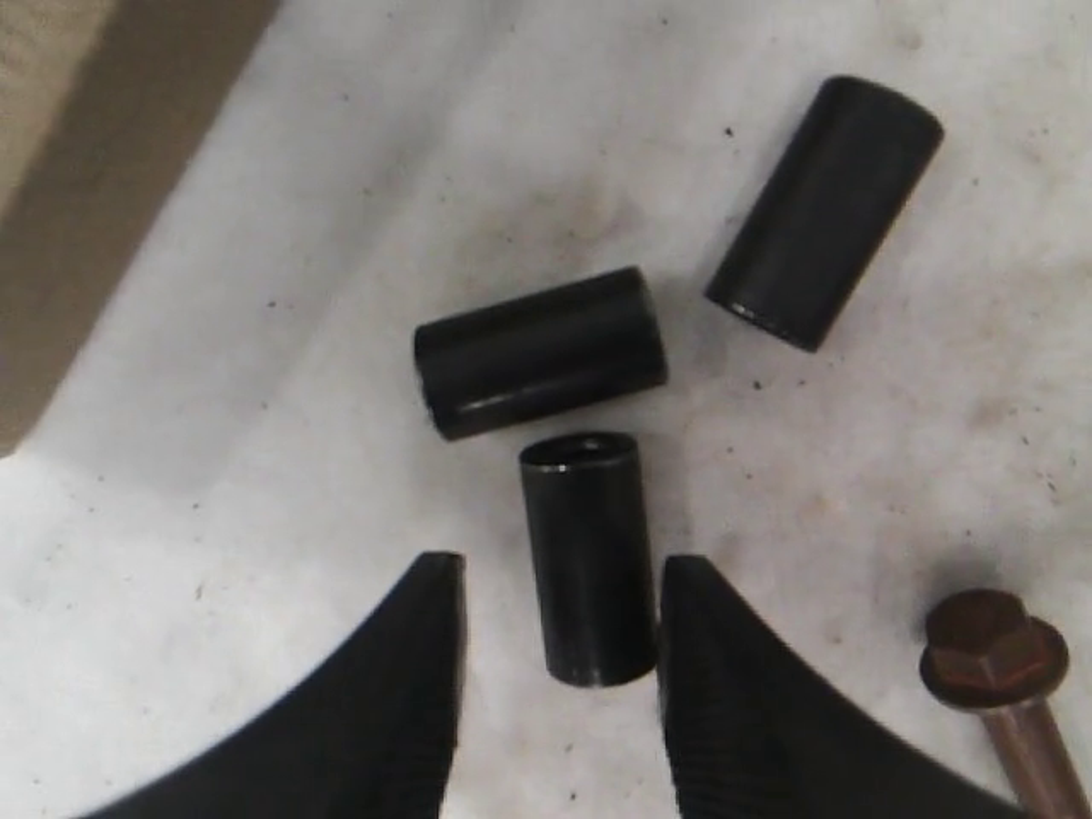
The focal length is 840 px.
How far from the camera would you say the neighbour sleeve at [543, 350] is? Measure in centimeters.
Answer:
The neighbour sleeve at [543, 350] lies at roughly 12.1cm from the camera.
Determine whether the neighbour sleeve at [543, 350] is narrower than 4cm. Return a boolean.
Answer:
True
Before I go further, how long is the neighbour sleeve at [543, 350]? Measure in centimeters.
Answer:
The maximum extent of the neighbour sleeve at [543, 350] is roughly 3.5cm.
